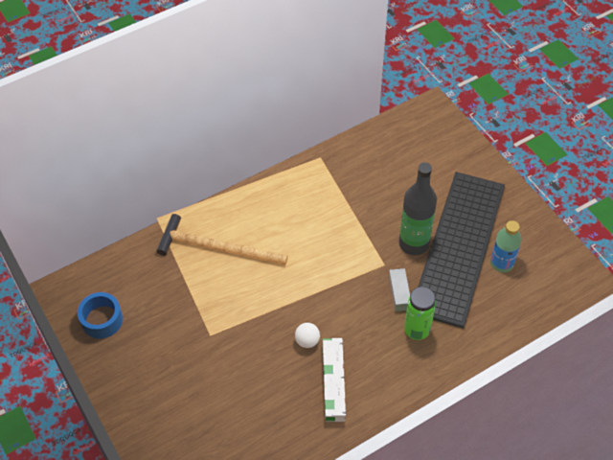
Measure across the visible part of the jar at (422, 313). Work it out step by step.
Real size ≈ 5.7 cm
Endpoints: (407, 310), (432, 315)
Size in the image = √((432 − 407)² + (315 − 310)²) = 25 px
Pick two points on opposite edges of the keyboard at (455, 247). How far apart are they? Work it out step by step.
Real size ≈ 12.9 cm
Endpoints: (433, 241), (484, 256)
Size in the image = √((484 − 433)² + (256 − 241)²) = 53 px
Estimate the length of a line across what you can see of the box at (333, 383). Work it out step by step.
Real size ≈ 19.2 cm
Endpoints: (332, 338), (335, 420)
Size in the image = √((335 − 332)² + (420 − 338)²) = 82 px
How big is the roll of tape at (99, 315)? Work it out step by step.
Real size ≈ 10.7 cm
Endpoints: (92, 293), (107, 336)
Size in the image = √((107 − 92)² + (336 − 293)²) = 46 px
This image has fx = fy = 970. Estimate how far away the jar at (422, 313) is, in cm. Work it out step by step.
Depth = focal length × real size ÷ size in the image = 970 × 5.7 ÷ 25 = 221.2 cm
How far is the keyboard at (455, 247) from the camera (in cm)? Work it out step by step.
Depth = focal length × real size ÷ size in the image = 970 × 12.9 ÷ 53 = 236.1 cm
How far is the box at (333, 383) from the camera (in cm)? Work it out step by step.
Depth = focal length × real size ÷ size in the image = 970 × 19.2 ÷ 82 = 227.1 cm
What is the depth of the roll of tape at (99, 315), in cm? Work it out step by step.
Depth = focal length × real size ÷ size in the image = 970 × 10.7 ÷ 46 = 225.6 cm
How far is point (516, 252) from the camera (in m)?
2.294
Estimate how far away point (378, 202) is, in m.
2.474
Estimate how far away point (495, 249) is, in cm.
230.7
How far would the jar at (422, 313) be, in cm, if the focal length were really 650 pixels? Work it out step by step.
Depth = focal length × real size ÷ size in the image = 650 × 5.7 ÷ 25 = 148.2 cm
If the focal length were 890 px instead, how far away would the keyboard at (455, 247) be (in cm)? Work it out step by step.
Depth = focal length × real size ÷ size in the image = 890 × 12.9 ÷ 53 = 216.6 cm
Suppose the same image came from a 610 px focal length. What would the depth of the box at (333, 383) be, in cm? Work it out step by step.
Depth = focal length × real size ÷ size in the image = 610 × 19.2 ÷ 82 = 142.8 cm
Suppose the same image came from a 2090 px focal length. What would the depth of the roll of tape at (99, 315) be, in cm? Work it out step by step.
Depth = focal length × real size ÷ size in the image = 2090 × 10.7 ÷ 46 = 486.2 cm
